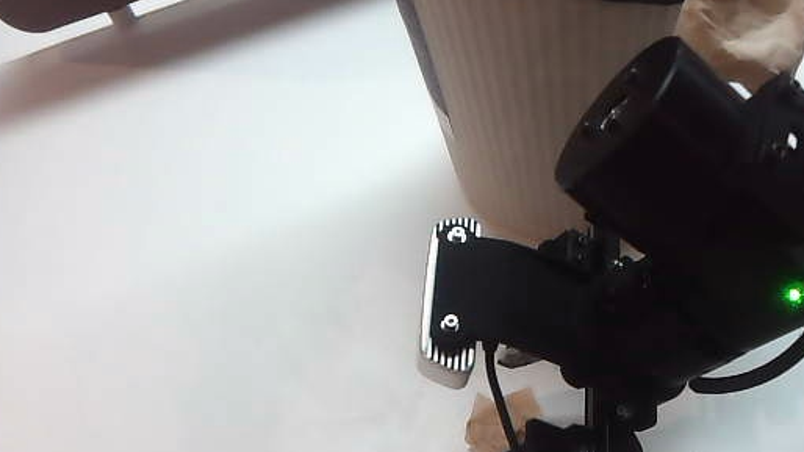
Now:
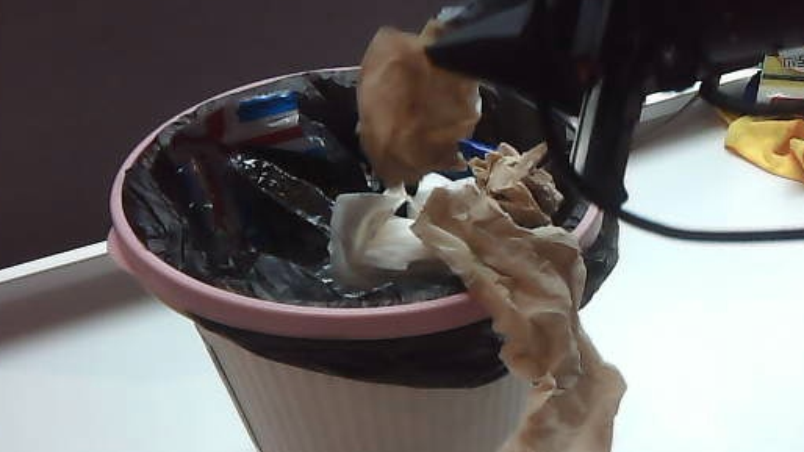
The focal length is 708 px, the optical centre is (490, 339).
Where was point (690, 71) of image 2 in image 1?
moved
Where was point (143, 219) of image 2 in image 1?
out of view
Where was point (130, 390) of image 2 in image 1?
[317, 90]
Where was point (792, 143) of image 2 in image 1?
out of view
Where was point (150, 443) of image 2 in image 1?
[339, 136]
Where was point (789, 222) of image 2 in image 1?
out of view
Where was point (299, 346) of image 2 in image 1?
out of view
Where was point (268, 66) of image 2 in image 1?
out of view
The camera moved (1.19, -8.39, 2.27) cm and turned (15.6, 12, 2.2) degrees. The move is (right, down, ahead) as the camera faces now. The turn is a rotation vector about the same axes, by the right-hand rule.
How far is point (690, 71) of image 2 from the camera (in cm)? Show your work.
In image 1: it moved, so can't triangulate
Depth ≈ 25.2 cm
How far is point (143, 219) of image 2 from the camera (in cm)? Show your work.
In image 1: out of view, so can't triangulate
Depth ≈ 33.4 cm
